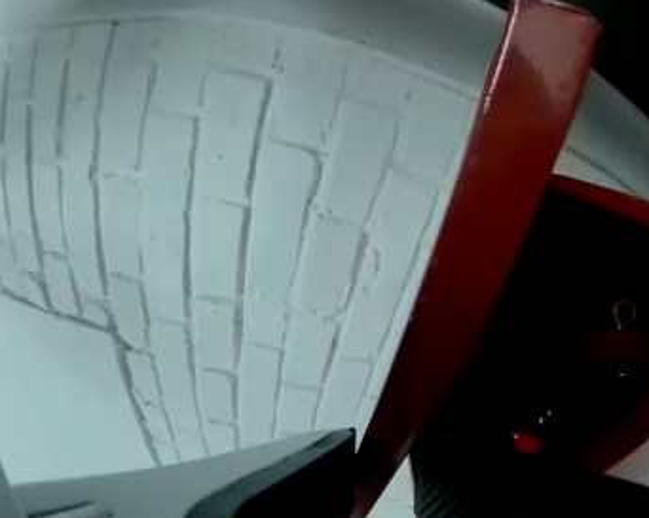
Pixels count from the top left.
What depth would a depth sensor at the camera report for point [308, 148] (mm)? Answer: around 273 millimetres
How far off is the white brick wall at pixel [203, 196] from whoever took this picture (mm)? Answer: around 302 millimetres
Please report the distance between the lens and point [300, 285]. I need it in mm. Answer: around 330 millimetres
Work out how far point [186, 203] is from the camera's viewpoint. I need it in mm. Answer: around 307 millimetres
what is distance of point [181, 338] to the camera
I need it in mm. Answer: around 378 millimetres
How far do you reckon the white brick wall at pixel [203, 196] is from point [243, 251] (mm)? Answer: around 71 millimetres
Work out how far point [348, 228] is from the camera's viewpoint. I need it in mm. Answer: around 300 millimetres
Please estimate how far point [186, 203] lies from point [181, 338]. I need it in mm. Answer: around 184 millimetres
